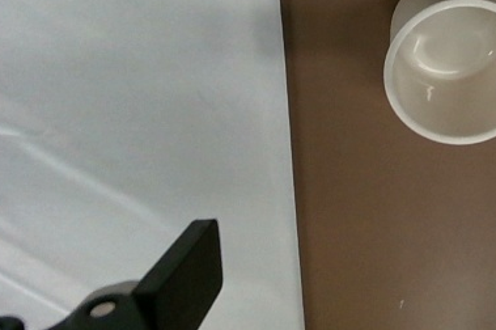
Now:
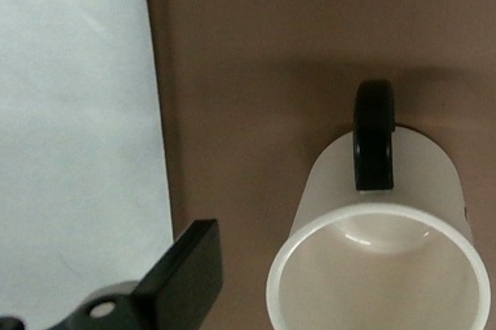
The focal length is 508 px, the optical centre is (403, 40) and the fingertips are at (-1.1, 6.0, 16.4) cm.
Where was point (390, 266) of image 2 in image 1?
[457, 84]
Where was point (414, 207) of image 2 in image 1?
[489, 2]
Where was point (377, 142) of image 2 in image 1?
out of view
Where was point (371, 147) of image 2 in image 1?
out of view
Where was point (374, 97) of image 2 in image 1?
out of view
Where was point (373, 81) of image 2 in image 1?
out of view
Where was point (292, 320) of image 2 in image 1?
[401, 98]
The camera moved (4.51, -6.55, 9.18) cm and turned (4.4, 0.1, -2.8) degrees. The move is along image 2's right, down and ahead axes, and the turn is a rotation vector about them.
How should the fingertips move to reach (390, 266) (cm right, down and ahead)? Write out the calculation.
Match in image 1: (457, 84)
Lens distortion: small
With the camera's turn undone = (457, 84) rotated by (-4.4, -0.1, 2.8) degrees = (453, 126)
Shift in y = 126 − 266 = -140 px
Pixels from centre = 126 − 40 = 86 px
Depth = (focal length × move down − pixels from centre × move ahead) / shift = (508 × (-6.55) − 86 × 9.18) / (-140) = (-3327.4 − 789.48) / (-140) = -4116.88 / (-140) = 29.4 cm
Right of the camera = (x − centre x) × depth / focal length = (390 − 403) × 29.4 / 508 = -0.8 cm
Down from the camera = (y − centre y) × depth / focal length = (266 − 40) × 29.4 / 508 = 13.1 cm
From the fingertips = (right, down, depth) − fingertips = (-0.8, 13.1, 29.4) − (-1.1, 6.0, 16.4) = (0.3, 7.1, 13.0) cm
Would closing now pinch that exact spot? no
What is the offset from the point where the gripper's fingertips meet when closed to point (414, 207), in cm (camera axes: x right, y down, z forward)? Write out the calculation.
Match in image 1: (489, 2)
Lens distortion: small
With the camera's turn undone = (489, 2) rotated by (-4.4, -0.1, 2.8) degrees = (489, 45)
Shift in y = 45 − 207 = -162 px
Pixels from centre = 45 − 40 = 5 px
Depth = (focal length × move down − pixels from centre × move ahead) / shift = (508 × (-6.55) − 5 × 9.18) / (-162) = (-3327.4 − 45.9) / (-162) = -3373.3 / (-162) = 20.8 cm
Right of the camera = (x − centre x) × depth / focal length = (414 − 403) × 20.8 / 508 = 0.5 cm
Down from the camera = (y − centre y) × depth / focal length = (207 − 40) × 20.8 / 508 = 6.8 cm
From the fingertips = (right, down, depth) − fingertips = (0.5, 6.8, 20.8) − (-1.1, 6.0, 16.4) = (1.6, 0.8, 4.4) cm
Would closing now pinch that exact spot? no
